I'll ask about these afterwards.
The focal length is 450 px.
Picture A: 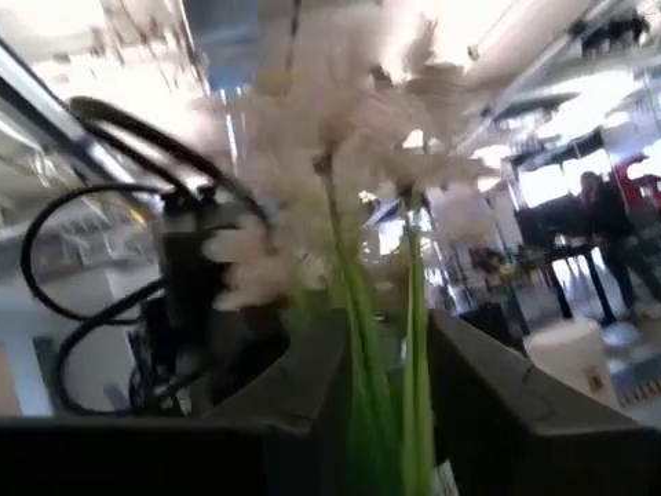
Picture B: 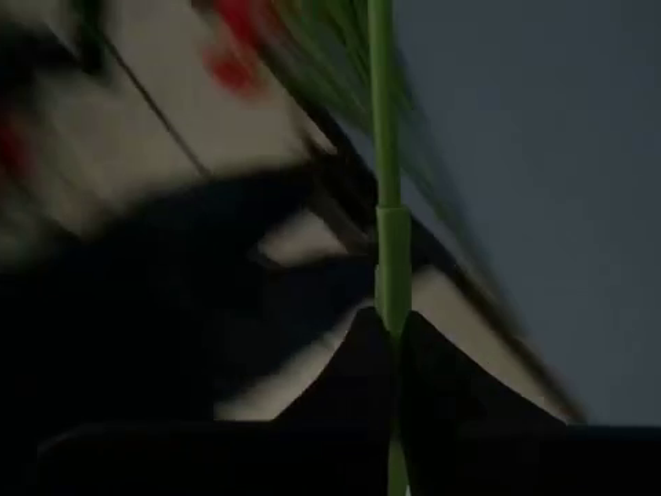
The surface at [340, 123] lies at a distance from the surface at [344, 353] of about 269 millimeters.
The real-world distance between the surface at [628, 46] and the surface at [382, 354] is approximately 190 millimeters.
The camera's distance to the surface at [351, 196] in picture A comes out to 148 millimeters.
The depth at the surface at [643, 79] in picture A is 4252 millimeters.
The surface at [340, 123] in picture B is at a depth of 325 millimeters.
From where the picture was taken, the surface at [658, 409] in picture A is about 2561 millimeters away.
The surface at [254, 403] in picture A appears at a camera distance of 63 millimeters.
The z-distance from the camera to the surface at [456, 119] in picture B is 260 millimeters.
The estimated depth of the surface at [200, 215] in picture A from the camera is 260 millimeters.
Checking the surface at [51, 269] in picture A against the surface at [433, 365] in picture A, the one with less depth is the surface at [433, 365] in picture A.
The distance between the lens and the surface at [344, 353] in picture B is 79 millimeters.
